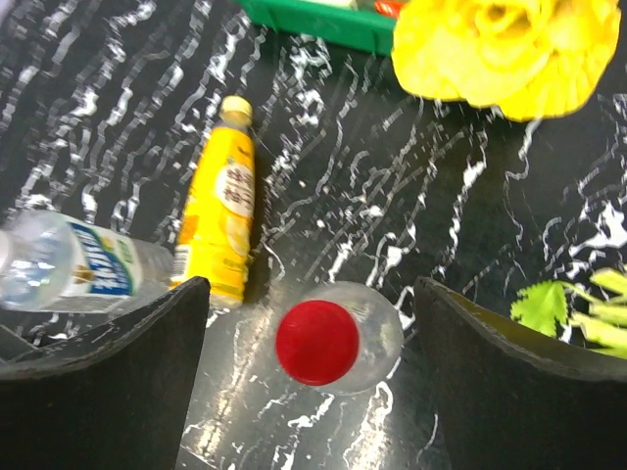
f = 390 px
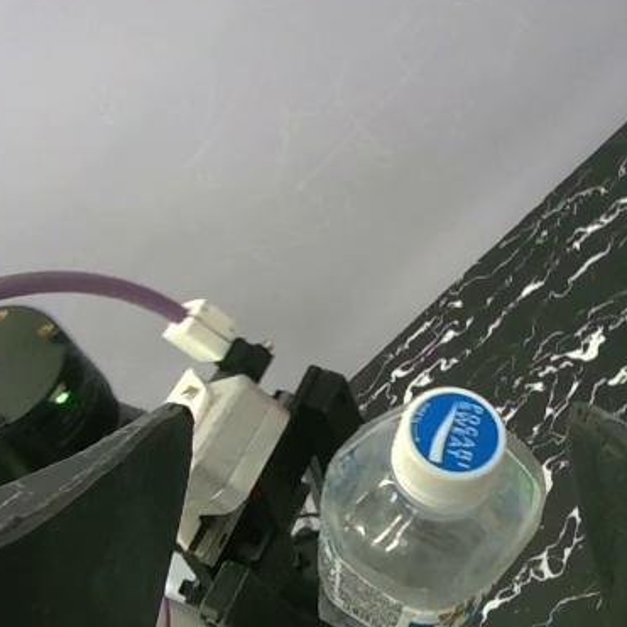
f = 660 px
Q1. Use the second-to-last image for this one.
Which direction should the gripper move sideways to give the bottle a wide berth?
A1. right

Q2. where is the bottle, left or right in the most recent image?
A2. right

